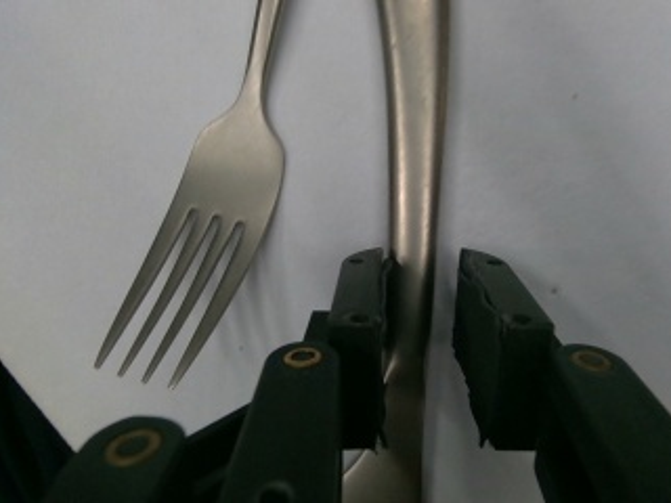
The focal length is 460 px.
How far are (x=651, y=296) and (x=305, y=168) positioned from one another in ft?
0.285

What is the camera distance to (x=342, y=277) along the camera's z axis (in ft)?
0.271

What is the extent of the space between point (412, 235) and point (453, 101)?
0.110ft

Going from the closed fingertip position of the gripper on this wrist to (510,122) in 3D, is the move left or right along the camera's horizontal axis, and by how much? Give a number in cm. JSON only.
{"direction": "right", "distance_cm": 2.2}

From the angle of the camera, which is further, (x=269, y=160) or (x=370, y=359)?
(x=269, y=160)

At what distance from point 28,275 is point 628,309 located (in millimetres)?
148

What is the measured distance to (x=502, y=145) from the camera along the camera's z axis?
0.340 feet

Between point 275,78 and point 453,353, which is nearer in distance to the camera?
point 453,353

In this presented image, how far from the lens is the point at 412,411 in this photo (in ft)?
0.311

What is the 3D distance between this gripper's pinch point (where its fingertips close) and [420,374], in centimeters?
2.7

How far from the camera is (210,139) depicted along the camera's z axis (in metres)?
0.113

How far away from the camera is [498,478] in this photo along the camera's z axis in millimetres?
107

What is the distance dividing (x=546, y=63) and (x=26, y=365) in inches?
5.84

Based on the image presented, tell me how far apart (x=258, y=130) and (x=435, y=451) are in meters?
0.085

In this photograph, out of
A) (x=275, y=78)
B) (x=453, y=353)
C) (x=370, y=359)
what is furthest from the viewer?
(x=275, y=78)

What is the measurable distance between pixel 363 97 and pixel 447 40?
0.076ft

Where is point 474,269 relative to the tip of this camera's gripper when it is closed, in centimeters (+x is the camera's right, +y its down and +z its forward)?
(0.7, -0.3, -2.9)

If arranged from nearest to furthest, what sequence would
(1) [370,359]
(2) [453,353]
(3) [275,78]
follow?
(1) [370,359]
(2) [453,353]
(3) [275,78]

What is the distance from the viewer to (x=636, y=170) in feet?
0.326

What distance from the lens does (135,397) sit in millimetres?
119

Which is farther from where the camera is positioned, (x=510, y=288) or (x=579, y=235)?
(x=579, y=235)

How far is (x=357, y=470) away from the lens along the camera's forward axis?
0.305 feet

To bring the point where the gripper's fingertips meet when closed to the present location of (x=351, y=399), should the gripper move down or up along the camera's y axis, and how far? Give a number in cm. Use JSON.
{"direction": "down", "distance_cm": 1.7}

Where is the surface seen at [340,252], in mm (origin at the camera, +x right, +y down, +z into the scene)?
(2, 0, 110)

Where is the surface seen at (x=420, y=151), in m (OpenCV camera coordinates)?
(0.020, -0.023, 0.104)

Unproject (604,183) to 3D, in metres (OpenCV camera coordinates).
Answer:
(0.063, -0.016, 0.101)

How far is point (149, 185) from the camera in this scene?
116 mm
